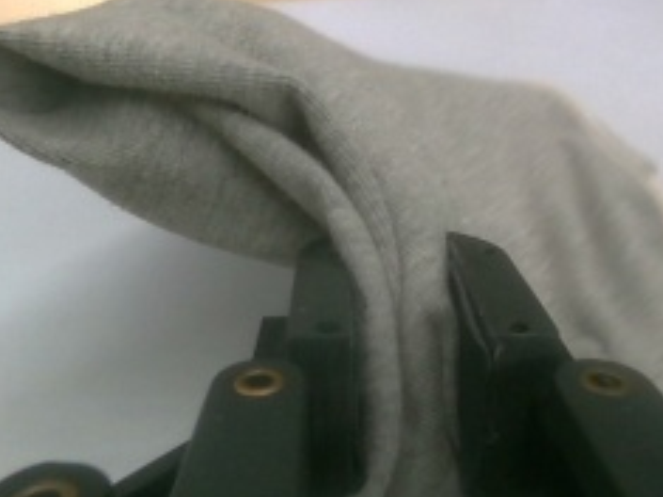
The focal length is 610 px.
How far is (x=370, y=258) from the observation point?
0.090 meters

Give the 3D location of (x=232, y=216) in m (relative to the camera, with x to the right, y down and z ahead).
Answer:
(-0.016, -0.005, 0.098)

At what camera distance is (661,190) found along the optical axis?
28.5 cm

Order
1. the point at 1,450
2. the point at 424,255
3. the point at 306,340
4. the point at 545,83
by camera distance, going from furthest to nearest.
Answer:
the point at 545,83, the point at 1,450, the point at 424,255, the point at 306,340

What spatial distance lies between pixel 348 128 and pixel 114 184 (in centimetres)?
3.6

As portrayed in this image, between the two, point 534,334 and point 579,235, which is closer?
point 534,334

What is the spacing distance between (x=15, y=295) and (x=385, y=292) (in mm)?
124

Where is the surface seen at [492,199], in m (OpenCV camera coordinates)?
(0.050, -0.015, 0.188)

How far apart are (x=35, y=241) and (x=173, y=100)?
110 mm

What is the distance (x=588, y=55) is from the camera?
345 mm

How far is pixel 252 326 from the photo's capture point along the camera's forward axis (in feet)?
0.602

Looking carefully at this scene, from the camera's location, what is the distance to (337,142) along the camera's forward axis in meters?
0.089

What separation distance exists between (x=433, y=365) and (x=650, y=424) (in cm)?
3.3

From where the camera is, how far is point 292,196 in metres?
0.093

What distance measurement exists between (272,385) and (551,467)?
1.33 inches

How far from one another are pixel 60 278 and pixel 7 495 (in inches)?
5.09

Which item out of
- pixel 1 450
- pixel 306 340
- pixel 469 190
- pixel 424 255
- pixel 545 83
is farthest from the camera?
pixel 545 83

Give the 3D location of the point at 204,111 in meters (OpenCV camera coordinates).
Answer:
(-0.019, -0.020, 0.091)

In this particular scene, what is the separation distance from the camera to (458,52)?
307mm

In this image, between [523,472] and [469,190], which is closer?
[523,472]

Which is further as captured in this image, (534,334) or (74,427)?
(74,427)

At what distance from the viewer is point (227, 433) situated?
0.062m

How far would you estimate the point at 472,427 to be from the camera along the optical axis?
81 millimetres
